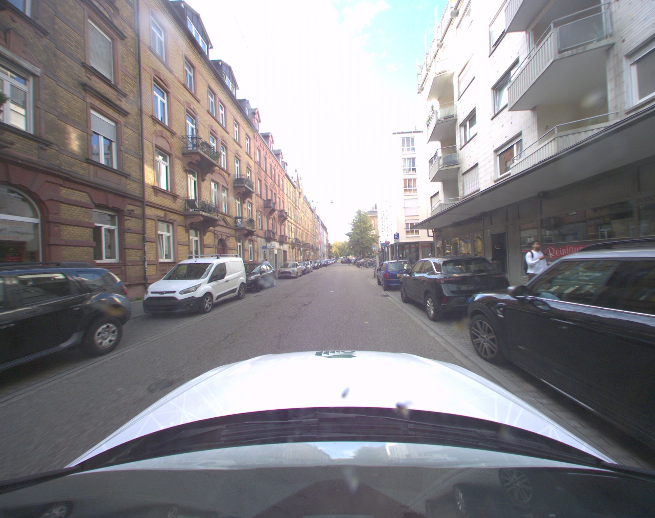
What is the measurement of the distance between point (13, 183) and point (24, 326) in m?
6.21

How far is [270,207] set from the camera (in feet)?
93.4

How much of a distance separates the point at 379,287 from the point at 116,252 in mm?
11969

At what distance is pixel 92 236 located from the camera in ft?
29.5

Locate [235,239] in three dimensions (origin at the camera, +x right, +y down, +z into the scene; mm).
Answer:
(-8152, -1519, 20765)

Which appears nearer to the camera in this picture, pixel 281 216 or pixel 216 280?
pixel 216 280

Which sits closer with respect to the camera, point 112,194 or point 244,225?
point 112,194

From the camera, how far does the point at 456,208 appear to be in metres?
11.6

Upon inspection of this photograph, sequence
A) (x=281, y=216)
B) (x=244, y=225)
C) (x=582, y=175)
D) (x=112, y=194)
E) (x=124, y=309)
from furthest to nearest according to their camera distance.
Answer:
(x=281, y=216) > (x=244, y=225) > (x=112, y=194) > (x=582, y=175) > (x=124, y=309)

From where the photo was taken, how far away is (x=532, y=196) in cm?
925

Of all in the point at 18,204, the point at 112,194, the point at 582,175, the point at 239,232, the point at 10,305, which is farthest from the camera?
the point at 239,232

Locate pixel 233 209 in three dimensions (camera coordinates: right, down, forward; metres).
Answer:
(-8.26, -4.03, 20.60)

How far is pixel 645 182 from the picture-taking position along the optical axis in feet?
19.1

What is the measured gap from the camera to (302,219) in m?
55.1

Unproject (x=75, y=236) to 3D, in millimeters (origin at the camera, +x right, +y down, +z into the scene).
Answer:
(-8801, -719, 8392)

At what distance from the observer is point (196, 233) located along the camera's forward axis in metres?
15.9

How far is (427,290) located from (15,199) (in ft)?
42.7

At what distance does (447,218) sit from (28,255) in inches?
696

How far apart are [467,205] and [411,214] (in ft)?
73.6

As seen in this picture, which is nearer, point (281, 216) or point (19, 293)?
point (19, 293)

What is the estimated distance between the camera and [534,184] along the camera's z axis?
25.8ft

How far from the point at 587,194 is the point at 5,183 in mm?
16425

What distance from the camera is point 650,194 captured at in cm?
571
